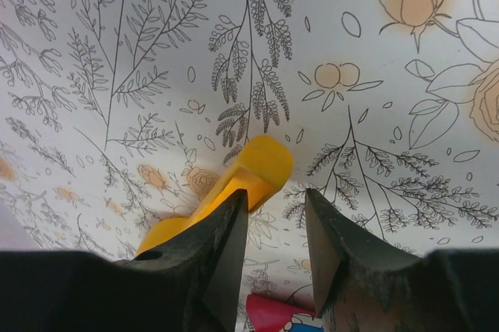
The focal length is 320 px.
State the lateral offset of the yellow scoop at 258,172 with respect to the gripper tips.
left 0.3 inches
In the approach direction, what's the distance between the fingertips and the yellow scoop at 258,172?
approx. 0.3 inches
